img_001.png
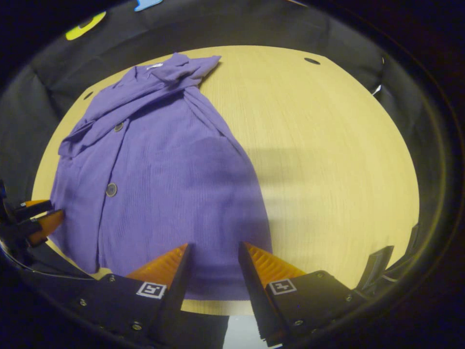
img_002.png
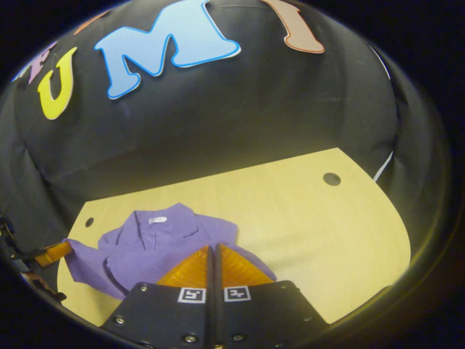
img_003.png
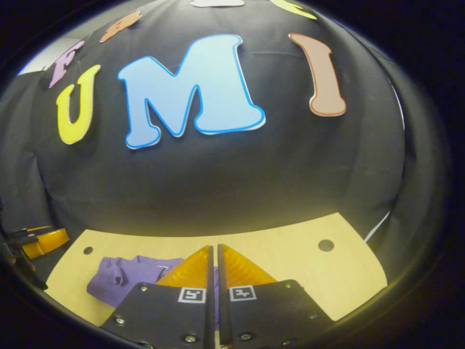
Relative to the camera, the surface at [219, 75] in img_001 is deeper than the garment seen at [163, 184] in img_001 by 10.9 cm.
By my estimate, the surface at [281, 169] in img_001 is 17.7 cm from the camera.
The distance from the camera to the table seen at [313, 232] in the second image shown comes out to 27.1 cm.
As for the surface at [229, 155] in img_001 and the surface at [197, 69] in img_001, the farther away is the surface at [197, 69] in img_001.
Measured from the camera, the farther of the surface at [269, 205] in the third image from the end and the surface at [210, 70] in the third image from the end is the surface at [210, 70] in the third image from the end.
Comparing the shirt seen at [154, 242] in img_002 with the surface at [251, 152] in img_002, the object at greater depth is the surface at [251, 152] in img_002.
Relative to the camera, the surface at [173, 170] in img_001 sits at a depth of 17.5 cm.
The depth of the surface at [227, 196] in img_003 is 41.3 cm.
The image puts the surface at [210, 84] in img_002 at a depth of 29.8 cm.
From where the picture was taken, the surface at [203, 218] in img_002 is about 34.6 cm away.
